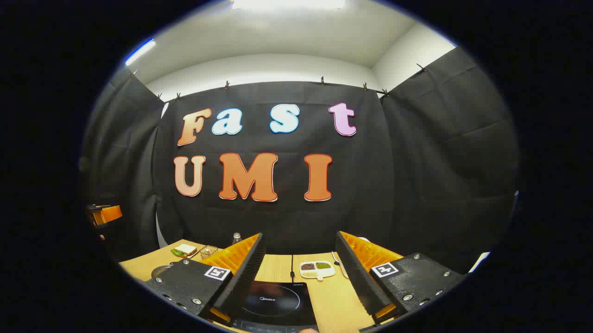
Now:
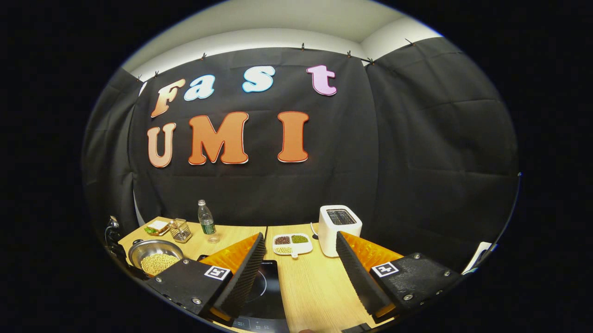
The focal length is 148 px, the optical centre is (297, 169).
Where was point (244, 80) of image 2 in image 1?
[271, 119]
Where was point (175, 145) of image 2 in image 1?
[204, 178]
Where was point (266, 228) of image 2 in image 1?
[291, 256]
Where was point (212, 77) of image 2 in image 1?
[239, 112]
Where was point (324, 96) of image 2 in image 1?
[346, 137]
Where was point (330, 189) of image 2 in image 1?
[351, 224]
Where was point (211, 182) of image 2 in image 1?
[239, 214]
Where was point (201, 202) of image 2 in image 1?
[236, 235]
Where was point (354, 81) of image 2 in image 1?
[371, 117]
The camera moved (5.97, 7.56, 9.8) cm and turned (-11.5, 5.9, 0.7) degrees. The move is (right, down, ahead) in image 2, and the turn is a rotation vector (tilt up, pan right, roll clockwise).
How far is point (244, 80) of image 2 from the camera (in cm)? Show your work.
Same point in image 1: (271, 119)
Lens distortion: too large to triangulate
Depth by eye: about 71.6 cm
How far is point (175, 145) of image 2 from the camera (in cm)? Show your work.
Same point in image 1: (204, 178)
Lens distortion: too large to triangulate
Depth by eye: about 67.1 cm
